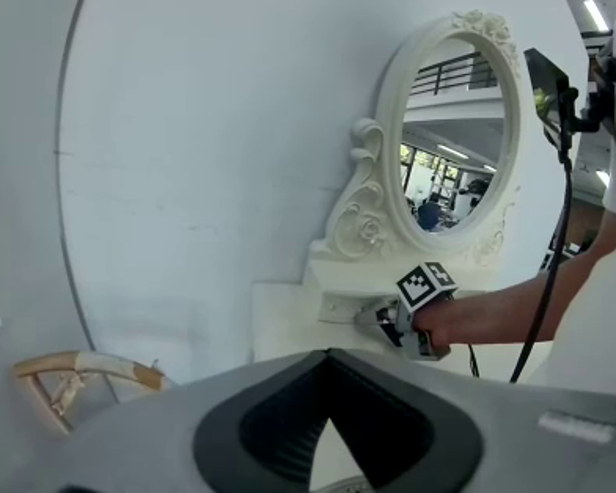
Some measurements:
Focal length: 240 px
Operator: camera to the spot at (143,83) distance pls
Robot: around 40.2 cm
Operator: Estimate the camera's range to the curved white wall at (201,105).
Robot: around 44.9 cm
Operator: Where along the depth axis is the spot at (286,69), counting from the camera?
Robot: around 44.4 cm
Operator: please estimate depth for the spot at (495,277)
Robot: around 80.0 cm
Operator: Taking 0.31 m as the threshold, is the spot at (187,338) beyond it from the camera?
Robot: yes
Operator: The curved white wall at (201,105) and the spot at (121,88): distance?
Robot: around 20.0 cm
